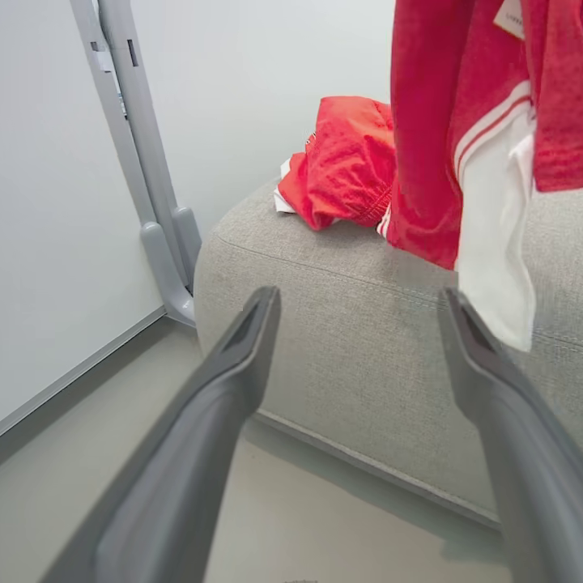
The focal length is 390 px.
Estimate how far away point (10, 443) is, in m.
0.57
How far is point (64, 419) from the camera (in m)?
0.61
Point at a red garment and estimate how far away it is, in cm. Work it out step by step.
Pixel: (337, 183)
Edge pixels: (317, 229), (375, 101)
Span in pixels = √((375 - 317)² + (229 - 101)²) = 141 px
True span ≈ 13.3 cm
Distance from the camera = focal length × true span / span in pixels = 390 × 13.3 / 141 = 36.8 cm
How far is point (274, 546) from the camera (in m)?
0.47
